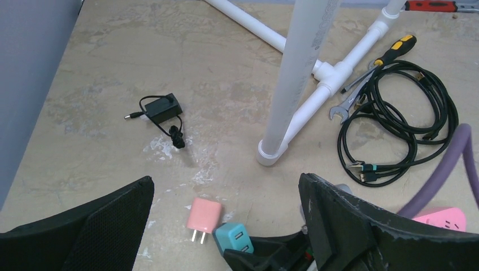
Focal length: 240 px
Prompt: Once the picture is rotated 180 degrees, which would have the larger top-origin y pixel value, the black adapter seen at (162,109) or the teal charger plug?
Response: The black adapter

Prompt: Looking at this photo's reflection in a mirror, which side of the picture is the black adapter on, right or left?
Response: Right

Prompt: Pushing the black adapter from its right side in the image, would it travel toward the edge or the middle of the photo?
Response: The edge

